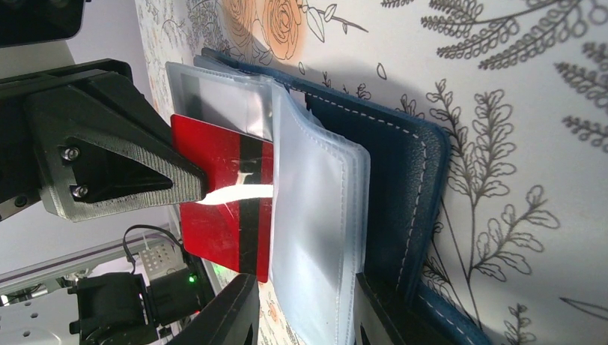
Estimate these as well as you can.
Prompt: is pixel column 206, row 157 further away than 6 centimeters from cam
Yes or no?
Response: yes

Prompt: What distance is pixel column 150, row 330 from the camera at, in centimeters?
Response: 38.2

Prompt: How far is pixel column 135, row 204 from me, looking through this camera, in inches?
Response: 6.3

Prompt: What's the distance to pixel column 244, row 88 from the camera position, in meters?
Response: 0.130

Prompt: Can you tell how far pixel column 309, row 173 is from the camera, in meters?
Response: 0.100

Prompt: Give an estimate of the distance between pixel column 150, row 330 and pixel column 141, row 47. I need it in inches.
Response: 15.7

